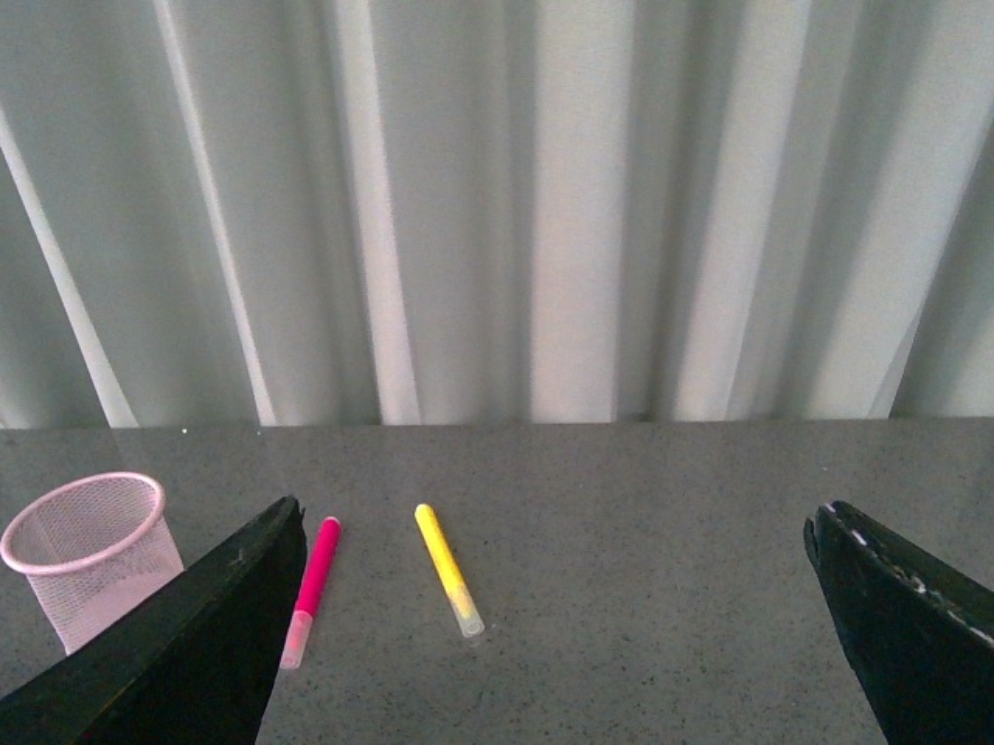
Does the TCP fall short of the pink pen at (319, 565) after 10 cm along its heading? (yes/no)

Yes.

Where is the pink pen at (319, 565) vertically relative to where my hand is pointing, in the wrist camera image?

Down 28.4 cm.

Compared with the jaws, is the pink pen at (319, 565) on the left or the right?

Left.

